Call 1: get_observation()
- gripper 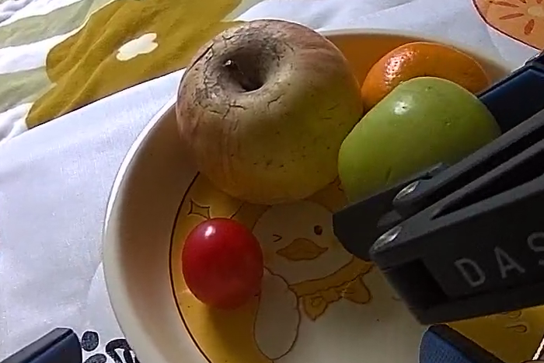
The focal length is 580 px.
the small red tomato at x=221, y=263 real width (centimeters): 3.0
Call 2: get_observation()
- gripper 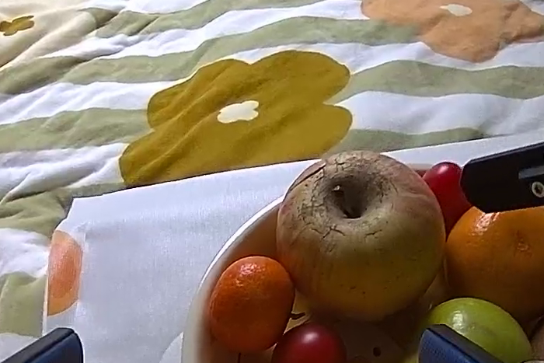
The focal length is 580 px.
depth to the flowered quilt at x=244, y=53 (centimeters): 76.2
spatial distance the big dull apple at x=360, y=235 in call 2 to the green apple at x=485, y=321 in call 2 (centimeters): 5.8
